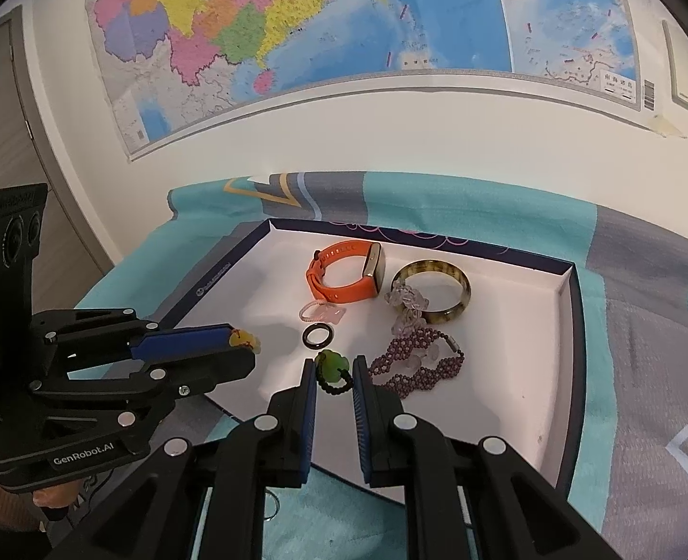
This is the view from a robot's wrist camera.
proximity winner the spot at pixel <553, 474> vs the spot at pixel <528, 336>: the spot at pixel <553, 474>
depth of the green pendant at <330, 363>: 12.8 cm
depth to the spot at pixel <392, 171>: 30.8 cm
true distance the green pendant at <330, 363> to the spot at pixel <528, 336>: 14.1 cm
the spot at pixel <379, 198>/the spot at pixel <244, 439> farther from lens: the spot at pixel <379, 198>
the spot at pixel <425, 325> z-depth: 18.5 cm
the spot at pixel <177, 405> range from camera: 18.4 cm
